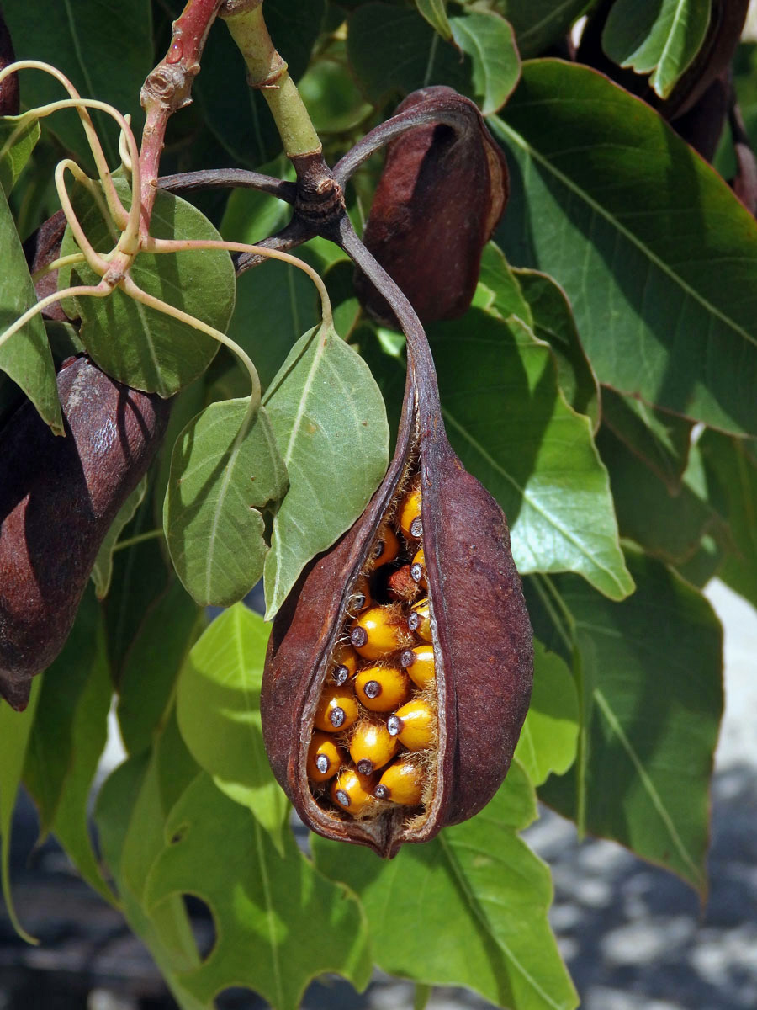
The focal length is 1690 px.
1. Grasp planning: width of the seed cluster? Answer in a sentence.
My estimate is 15 mm.
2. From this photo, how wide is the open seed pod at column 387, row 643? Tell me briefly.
Probably around 36 mm.
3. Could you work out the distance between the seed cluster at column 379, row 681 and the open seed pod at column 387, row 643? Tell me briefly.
Looks like 5 mm.
